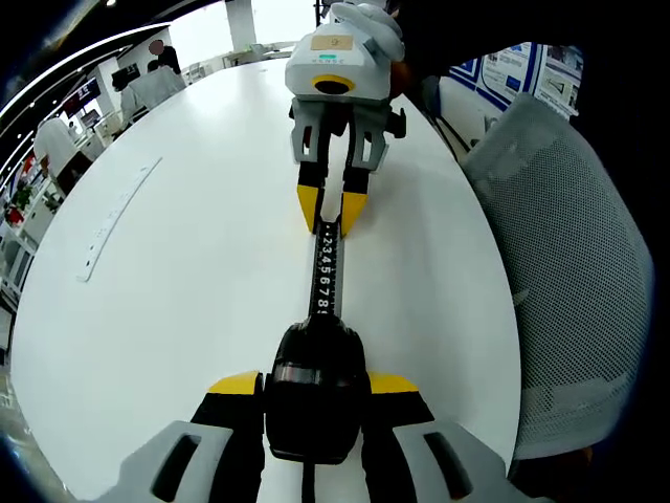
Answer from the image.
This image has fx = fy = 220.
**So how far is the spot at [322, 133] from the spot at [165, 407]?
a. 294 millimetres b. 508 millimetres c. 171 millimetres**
a. 294 millimetres

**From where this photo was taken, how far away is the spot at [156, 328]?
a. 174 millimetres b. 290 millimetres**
a. 174 millimetres

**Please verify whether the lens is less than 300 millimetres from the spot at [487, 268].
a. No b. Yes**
b. Yes

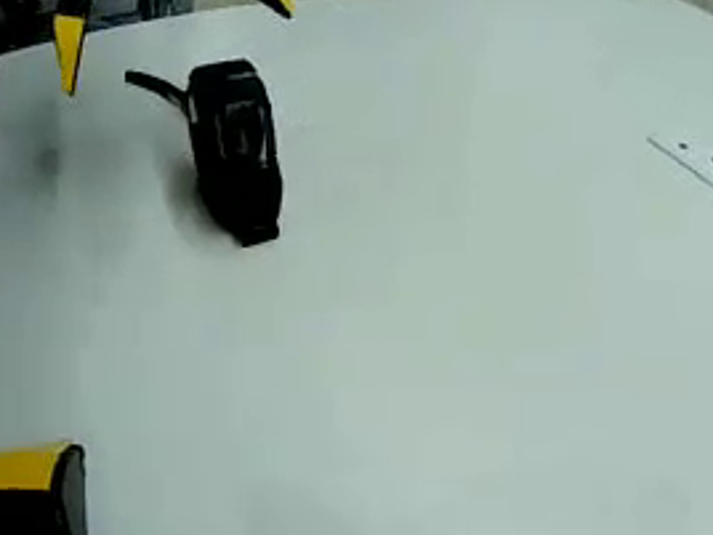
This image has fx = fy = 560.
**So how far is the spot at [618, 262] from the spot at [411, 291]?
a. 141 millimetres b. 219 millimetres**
a. 141 millimetres

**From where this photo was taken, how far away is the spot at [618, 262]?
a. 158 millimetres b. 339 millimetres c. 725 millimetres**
b. 339 millimetres

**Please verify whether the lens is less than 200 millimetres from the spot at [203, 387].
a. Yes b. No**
b. No

